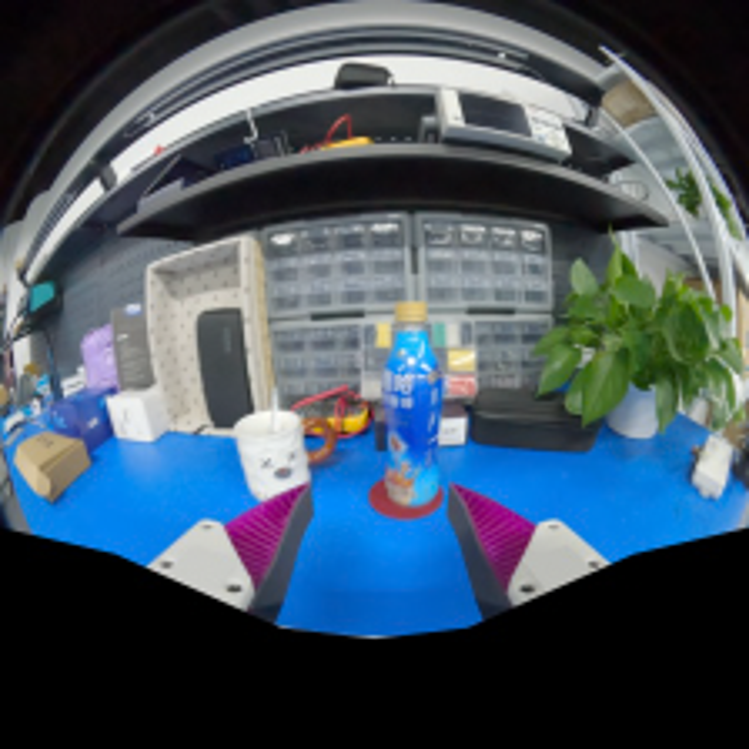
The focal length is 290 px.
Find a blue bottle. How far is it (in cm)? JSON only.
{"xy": [412, 379], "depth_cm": 26.5}
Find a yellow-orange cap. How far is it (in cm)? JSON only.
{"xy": [402, 309], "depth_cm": 26.6}
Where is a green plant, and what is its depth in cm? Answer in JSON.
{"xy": [610, 319], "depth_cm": 31.9}
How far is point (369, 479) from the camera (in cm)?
36.5
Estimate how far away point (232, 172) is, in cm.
33.1
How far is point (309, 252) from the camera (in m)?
0.496
